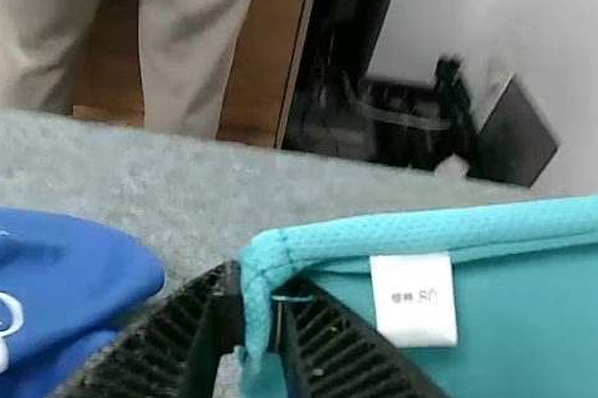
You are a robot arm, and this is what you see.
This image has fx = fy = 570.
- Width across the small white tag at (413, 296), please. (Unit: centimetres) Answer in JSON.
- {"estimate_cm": 1.8}
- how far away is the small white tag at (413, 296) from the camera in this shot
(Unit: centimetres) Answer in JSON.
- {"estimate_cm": 12.9}
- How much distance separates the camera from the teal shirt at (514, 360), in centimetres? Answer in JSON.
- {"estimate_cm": 14.3}
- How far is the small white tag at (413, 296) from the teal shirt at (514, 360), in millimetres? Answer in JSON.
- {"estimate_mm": 37}
